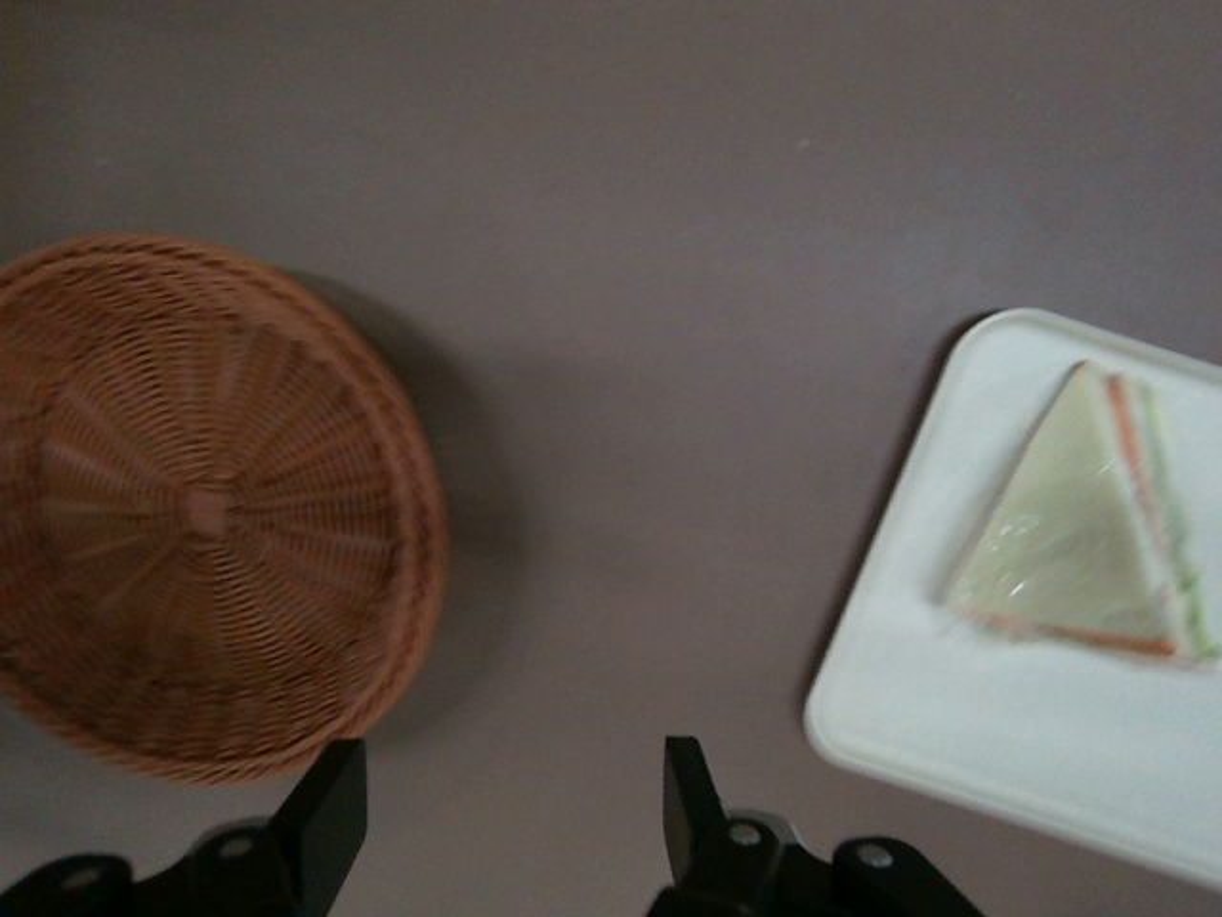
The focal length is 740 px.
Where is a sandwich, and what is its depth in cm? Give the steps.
Location: (1077, 535)
Opposite edges: (1079, 644), (1122, 370)
Size in the image = √((1122 - 1079)² + (644 - 370)²) = 277 px
Physical size ≈ 14.9 cm
Depth = focal length × physical size / size in the image = 740 × 14.9 / 277 = 39.8 cm
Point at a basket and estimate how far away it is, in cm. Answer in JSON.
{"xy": [193, 507], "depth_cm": 41.6}
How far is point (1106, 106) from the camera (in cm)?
35.3
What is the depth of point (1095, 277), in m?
0.37
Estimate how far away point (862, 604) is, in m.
0.41
